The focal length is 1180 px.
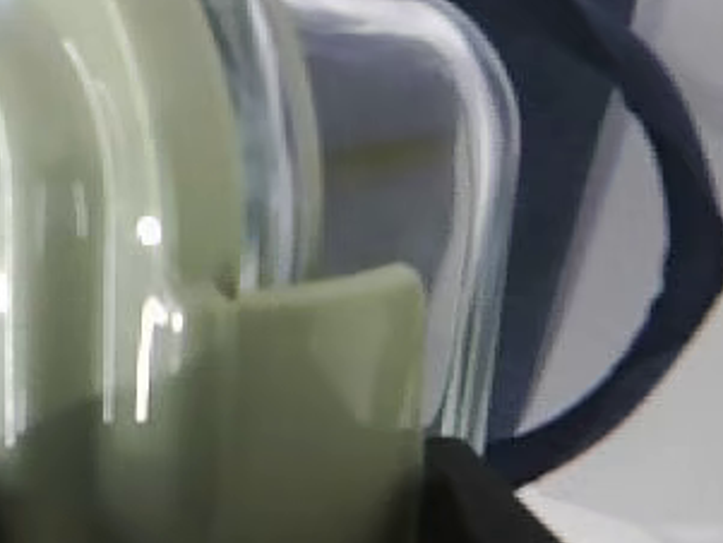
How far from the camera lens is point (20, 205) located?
95mm

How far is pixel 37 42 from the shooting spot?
96mm

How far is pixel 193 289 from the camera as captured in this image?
9.0cm

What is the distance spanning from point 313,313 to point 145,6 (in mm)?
28

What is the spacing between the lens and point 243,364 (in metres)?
0.092

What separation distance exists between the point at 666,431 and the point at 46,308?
1.092ft

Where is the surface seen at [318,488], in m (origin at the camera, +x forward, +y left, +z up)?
(0.099, 0.004, -0.018)

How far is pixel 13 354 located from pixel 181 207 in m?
0.022

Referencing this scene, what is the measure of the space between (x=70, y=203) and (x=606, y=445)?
35.0 centimetres

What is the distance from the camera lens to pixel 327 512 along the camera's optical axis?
0.100m

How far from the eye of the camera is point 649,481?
403 millimetres

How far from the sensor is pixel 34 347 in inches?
3.81

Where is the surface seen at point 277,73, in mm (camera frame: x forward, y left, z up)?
(95, 7, 16)

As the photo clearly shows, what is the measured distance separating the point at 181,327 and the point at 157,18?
24mm

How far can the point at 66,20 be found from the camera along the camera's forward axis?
94mm

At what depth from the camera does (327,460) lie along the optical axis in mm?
99

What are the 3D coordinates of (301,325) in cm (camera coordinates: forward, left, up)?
(9.4, 0.5, -0.4)

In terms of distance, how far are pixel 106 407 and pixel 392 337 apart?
25 mm

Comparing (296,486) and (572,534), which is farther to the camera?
(572,534)
